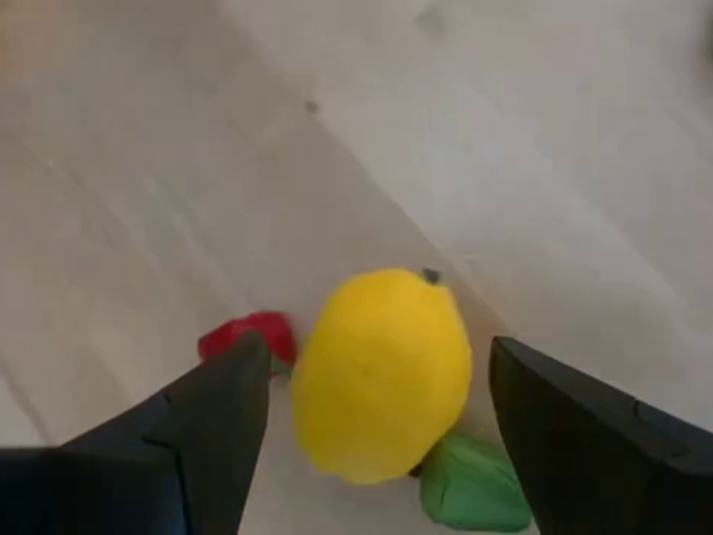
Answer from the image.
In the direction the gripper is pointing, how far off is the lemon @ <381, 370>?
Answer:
around 1.4 cm
